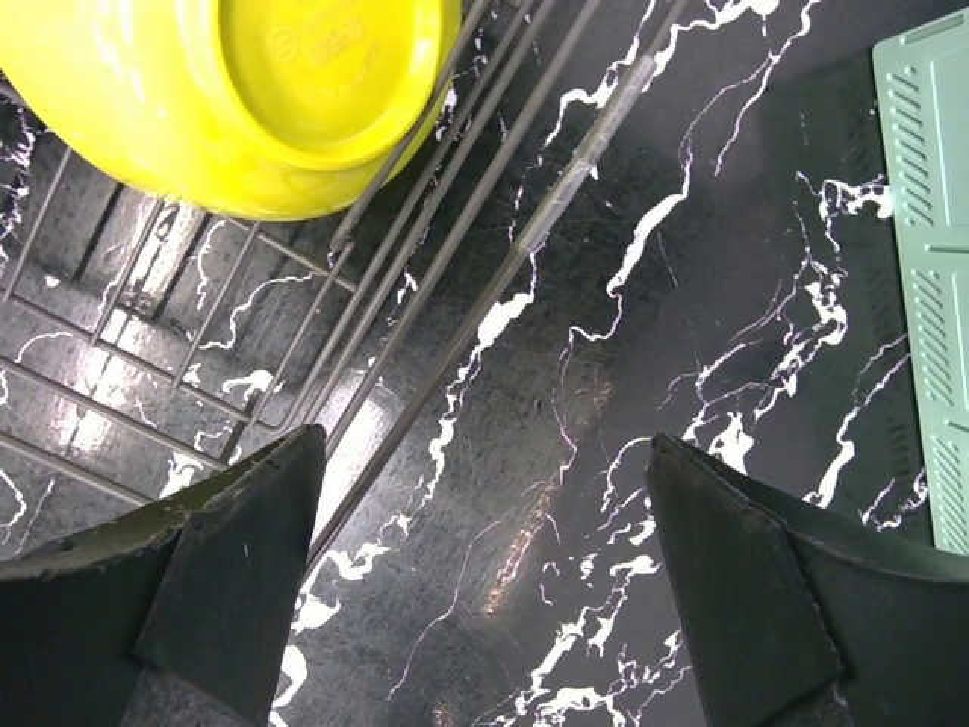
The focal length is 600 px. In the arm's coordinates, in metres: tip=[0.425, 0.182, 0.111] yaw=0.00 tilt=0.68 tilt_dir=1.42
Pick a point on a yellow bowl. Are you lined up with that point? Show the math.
Yellow bowl: at (261, 109)
Going straight down, the gripper lands at: (457, 370)
Offset right in the image ≈ -0.046 m
Offset up in the image ≈ 0.077 m
Image right, in the arm's axes = (cos(yaw), sin(yaw)) = (cos(0.00), sin(0.00)) = (1.000, 0.000)
Image up, in the arm's axes = (-sin(yaw), cos(yaw)) = (0.000, 1.000)
Move = offset right × image right + offset up × image up = -0.046 × (1.000, 0.000) + 0.077 × (0.000, 1.000) = (-0.046, 0.077) m
Target = tip + move = (0.425, 0.182) + (-0.046, 0.077) = (0.379, 0.259) m
Distance to move = √((-0.046)² + 0.077²) = 0.090 m
Lined up (within 0.02 m)? 0.090 ≥ 0.02, so no
